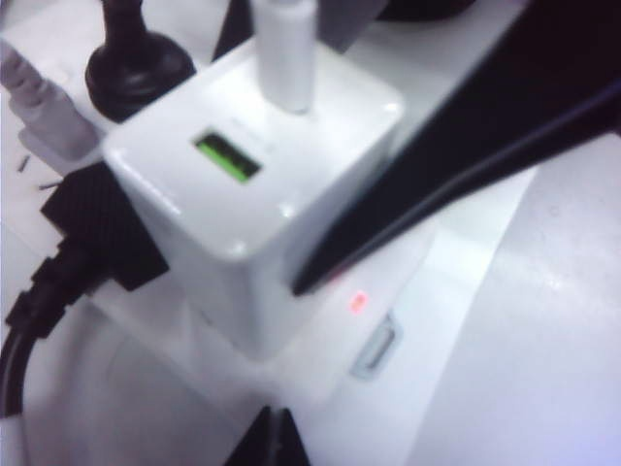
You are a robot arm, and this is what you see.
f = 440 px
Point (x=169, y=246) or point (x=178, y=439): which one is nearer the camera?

The closer one is point (x=169, y=246).

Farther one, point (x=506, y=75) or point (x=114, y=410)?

Point (x=114, y=410) is the farther one.

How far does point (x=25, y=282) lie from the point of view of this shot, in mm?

Roughly 154 mm.

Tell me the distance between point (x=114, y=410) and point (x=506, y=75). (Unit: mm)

Just about 139 mm.

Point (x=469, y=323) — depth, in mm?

About 163 mm from the camera.

